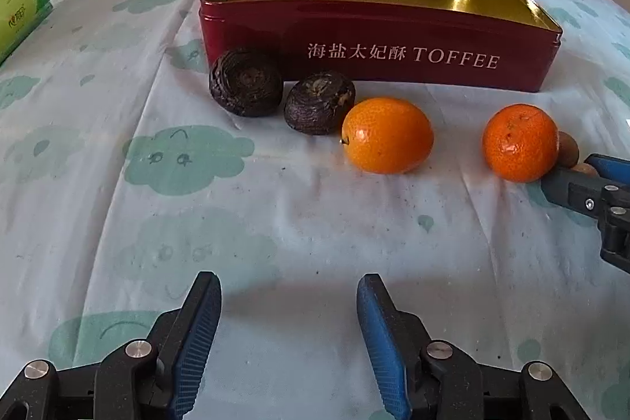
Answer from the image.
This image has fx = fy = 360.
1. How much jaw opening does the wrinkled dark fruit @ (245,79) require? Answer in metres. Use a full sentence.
The wrinkled dark fruit @ (245,79) is approximately 0.037 m in width.
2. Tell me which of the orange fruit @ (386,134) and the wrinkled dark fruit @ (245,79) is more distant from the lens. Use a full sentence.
Ranking the orange fruit @ (386,134) and the wrinkled dark fruit @ (245,79) by depth, the farther comes out as the wrinkled dark fruit.
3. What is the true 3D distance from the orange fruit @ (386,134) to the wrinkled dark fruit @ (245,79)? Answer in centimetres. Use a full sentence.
Measured in 3D, the distance from the orange fruit @ (386,134) to the wrinkled dark fruit @ (245,79) is 7.6 cm.
